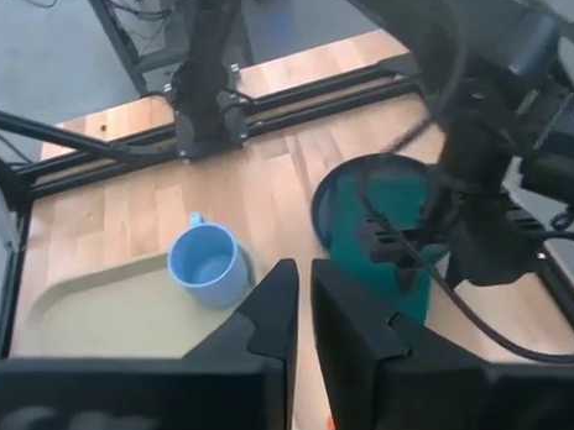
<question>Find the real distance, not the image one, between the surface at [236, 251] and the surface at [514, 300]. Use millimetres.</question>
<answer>341 millimetres</answer>
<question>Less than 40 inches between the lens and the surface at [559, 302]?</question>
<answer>yes</answer>
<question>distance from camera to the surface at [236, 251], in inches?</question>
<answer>19.1 inches</answer>
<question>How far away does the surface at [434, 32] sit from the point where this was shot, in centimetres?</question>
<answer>29.8 centimetres</answer>
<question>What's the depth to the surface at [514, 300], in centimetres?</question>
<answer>49.9 centimetres</answer>
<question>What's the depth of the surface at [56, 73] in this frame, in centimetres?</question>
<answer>221.8 centimetres</answer>
